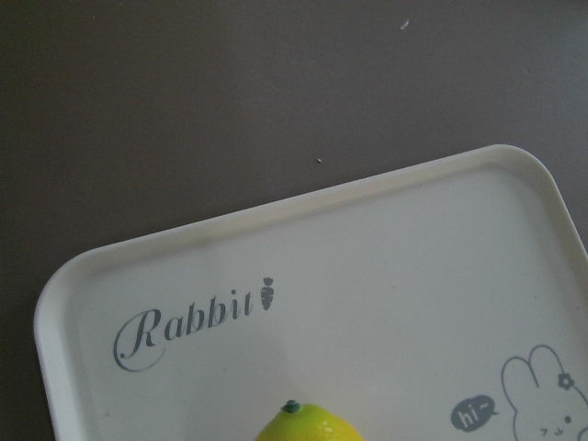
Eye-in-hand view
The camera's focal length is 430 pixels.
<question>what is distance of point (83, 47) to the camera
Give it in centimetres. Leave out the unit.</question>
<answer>25.5</answer>
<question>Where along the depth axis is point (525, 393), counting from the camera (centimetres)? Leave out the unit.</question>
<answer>24.8</answer>
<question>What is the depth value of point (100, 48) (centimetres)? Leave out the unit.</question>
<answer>25.6</answer>
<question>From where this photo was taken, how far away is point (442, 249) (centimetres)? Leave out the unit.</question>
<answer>26.2</answer>
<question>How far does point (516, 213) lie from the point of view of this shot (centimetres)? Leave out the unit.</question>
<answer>27.7</answer>
